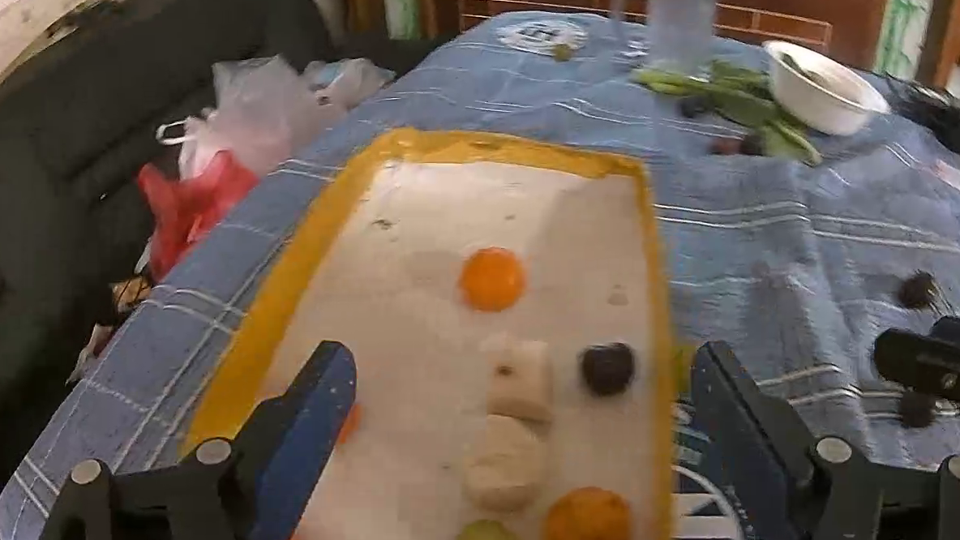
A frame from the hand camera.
Someone wants to drag the yellow-rimmed tray at (284, 280) to the dark plum. Do they drag it right or left in the picture?
right

Does the dark plum have a width larger than 0.52 in?
yes

For moving the dark plum to the yellow-rimmed tray at (284, 280), state the direction in the image: up or down.
up

